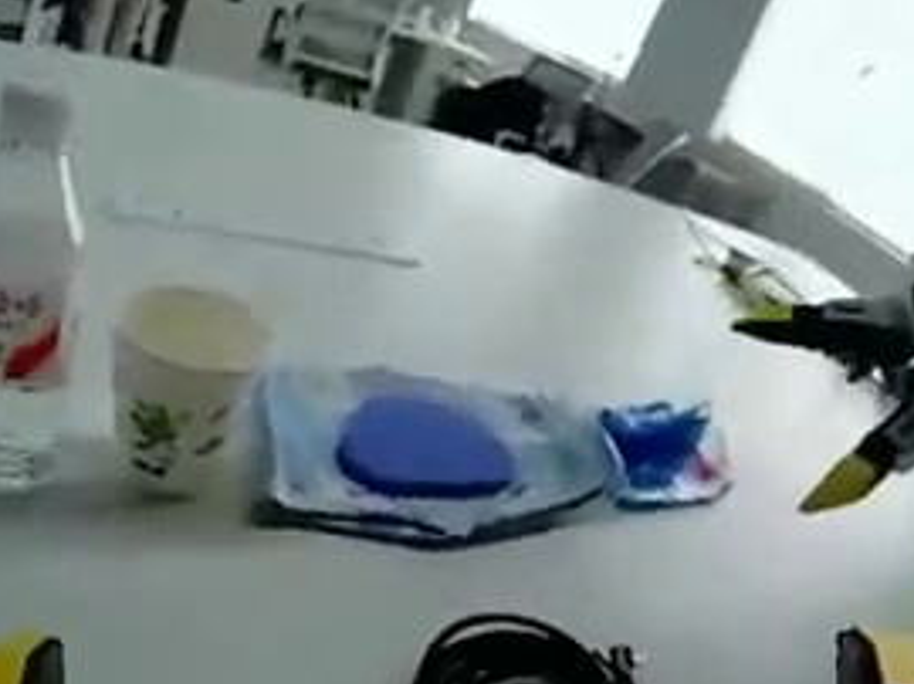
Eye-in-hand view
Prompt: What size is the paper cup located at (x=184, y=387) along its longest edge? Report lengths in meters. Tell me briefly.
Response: Estimated 0.09 m.

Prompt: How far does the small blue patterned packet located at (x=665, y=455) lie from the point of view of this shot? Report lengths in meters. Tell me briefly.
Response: It's 0.50 m away.

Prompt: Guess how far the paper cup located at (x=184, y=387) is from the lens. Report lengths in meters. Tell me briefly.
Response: That's 0.28 m.

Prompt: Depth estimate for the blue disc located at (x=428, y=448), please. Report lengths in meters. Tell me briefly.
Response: I'd estimate 0.41 m.

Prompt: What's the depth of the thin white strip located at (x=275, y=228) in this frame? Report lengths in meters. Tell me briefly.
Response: About 0.63 m from the camera.

